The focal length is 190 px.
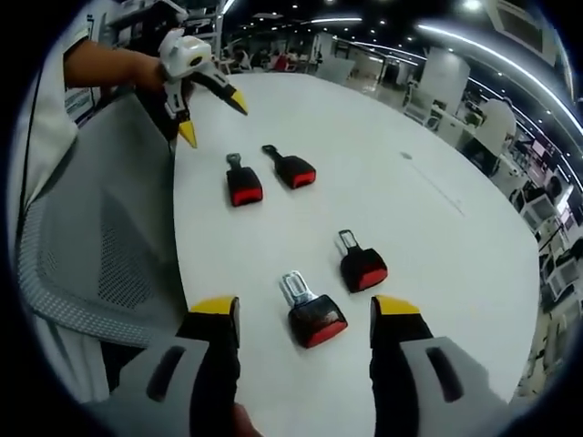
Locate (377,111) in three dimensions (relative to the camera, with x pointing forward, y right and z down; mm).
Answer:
(843, 421, -562)

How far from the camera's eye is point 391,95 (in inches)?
133.23

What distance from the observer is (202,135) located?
0.462m

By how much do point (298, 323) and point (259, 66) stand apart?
4.734 meters

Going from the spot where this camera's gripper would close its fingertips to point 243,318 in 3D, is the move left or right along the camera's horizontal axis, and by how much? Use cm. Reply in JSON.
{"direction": "left", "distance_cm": 6.3}

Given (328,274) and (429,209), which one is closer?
(328,274)

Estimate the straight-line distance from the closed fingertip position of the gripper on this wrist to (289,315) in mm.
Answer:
74

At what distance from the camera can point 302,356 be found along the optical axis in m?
0.167

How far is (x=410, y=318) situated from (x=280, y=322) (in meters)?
0.153

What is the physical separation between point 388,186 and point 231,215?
0.338 m

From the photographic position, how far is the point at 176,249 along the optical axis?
235 mm

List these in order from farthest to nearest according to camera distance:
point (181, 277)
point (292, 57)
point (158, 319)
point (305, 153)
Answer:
point (292, 57) > point (305, 153) > point (181, 277) > point (158, 319)

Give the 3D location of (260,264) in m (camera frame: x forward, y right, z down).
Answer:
(0.237, -0.047, 0.058)

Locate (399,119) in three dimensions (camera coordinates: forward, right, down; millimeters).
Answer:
(852, 558, -540)

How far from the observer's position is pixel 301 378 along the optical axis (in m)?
0.149

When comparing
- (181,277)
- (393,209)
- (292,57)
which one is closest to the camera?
(181,277)

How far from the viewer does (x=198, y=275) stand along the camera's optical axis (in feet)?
0.696

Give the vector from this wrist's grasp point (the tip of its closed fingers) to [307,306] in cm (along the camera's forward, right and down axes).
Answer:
(5.8, 0.6, 2.8)

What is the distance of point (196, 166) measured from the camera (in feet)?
1.187

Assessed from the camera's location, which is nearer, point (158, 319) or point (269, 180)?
point (158, 319)

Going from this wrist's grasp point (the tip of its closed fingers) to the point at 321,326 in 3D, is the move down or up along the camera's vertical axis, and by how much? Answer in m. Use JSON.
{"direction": "down", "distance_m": 0.044}

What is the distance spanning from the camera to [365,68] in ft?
12.188

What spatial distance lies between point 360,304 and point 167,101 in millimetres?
420

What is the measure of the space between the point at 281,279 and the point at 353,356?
0.421 ft

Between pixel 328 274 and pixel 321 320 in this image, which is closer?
pixel 321 320

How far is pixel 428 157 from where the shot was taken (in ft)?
1.939

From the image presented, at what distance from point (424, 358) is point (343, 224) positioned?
262 millimetres
